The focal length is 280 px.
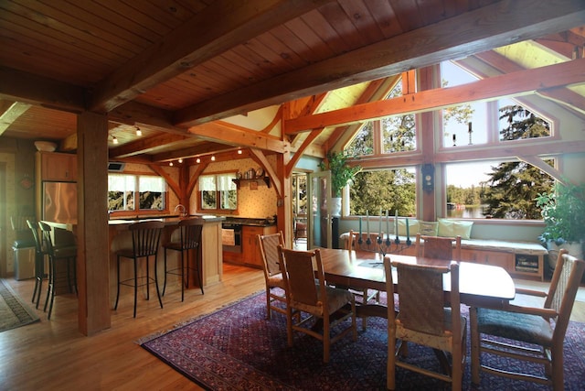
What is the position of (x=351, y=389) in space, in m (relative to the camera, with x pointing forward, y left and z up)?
(1.93, -0.41, -1.34)

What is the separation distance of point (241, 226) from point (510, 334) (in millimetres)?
4585

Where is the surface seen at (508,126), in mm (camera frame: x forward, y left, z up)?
(5277, -4100, 1300)

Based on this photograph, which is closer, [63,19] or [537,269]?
[63,19]

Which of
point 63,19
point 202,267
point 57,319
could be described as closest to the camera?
point 63,19

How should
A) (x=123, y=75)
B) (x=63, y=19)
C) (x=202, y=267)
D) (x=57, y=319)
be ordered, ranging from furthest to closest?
(x=202, y=267), (x=57, y=319), (x=123, y=75), (x=63, y=19)

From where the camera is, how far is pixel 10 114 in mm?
3082

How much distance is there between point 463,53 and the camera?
6.13 feet

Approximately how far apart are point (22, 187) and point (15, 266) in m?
1.45

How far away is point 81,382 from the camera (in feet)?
6.79

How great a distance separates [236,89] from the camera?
9.46 ft

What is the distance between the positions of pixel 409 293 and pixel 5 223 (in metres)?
6.93

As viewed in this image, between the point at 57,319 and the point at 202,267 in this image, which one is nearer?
the point at 57,319

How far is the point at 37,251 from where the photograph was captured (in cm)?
372

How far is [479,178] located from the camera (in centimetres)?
564

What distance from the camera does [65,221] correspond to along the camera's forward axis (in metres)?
5.08

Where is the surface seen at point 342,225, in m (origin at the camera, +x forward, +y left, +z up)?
(7.21, -1.29, -0.78)

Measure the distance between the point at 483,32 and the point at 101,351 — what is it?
3.80 meters

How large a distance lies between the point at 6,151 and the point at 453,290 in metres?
7.25

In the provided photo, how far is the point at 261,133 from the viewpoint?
5004 millimetres

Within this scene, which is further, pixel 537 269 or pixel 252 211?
pixel 252 211

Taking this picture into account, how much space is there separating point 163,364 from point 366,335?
181 centimetres

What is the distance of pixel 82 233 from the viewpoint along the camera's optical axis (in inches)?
109
